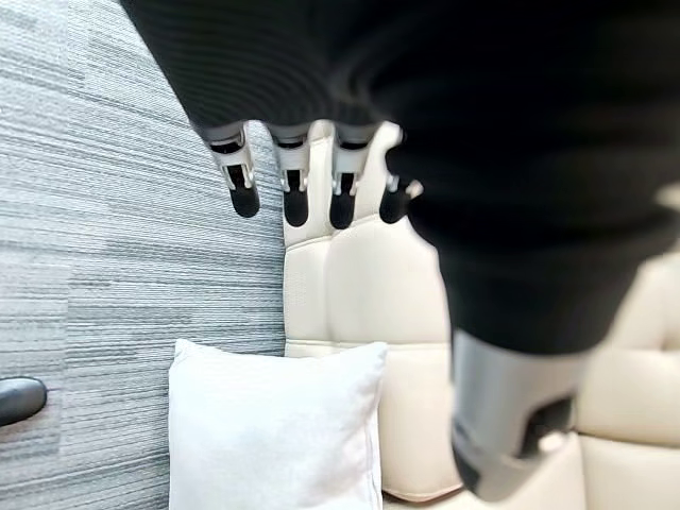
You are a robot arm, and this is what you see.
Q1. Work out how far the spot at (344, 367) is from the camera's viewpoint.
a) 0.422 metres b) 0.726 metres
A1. a)

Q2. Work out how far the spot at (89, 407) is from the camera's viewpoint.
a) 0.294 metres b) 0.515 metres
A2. b)

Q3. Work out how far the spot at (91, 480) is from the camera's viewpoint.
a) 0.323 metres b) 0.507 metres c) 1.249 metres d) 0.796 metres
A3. b)

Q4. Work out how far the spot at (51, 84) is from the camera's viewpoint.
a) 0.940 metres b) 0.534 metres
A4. b)

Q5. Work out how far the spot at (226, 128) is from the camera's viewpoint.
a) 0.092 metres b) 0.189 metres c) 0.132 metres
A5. a)

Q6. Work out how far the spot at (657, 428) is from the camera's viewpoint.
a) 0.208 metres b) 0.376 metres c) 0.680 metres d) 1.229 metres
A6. c)

